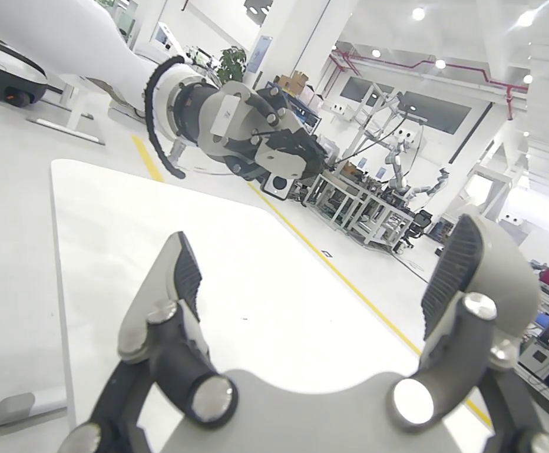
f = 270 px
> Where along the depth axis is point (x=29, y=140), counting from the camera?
Somewhere near 214.4 cm.
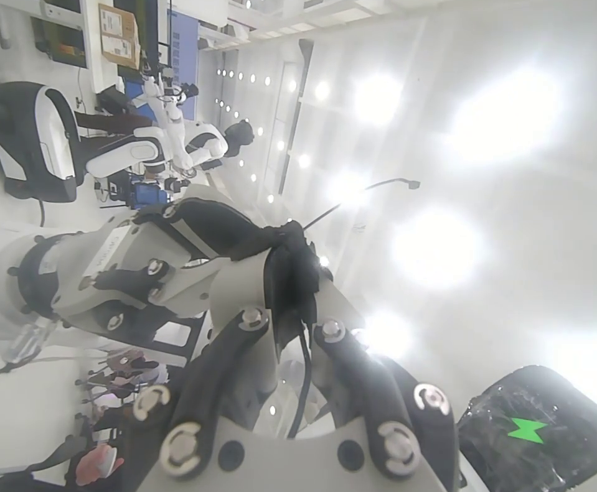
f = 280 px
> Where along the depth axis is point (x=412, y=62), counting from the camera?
Somewhere near 634.0 cm.
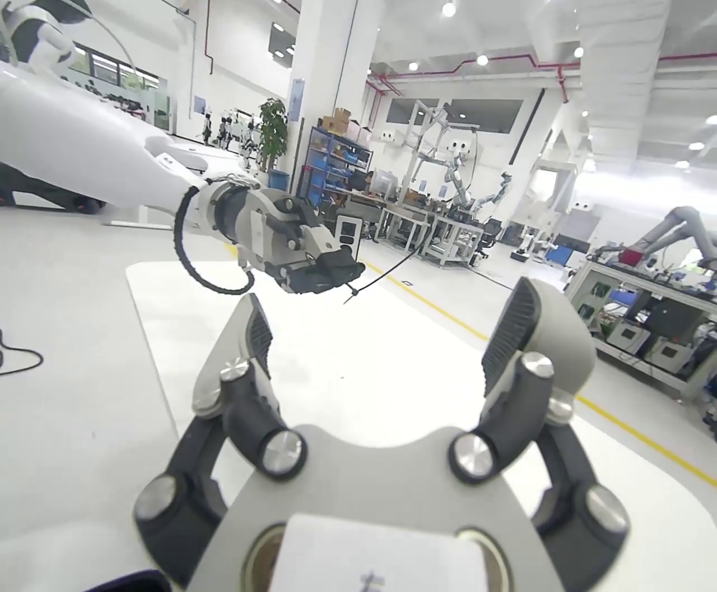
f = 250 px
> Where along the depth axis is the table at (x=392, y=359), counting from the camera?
Somewhere near 51.0 cm.
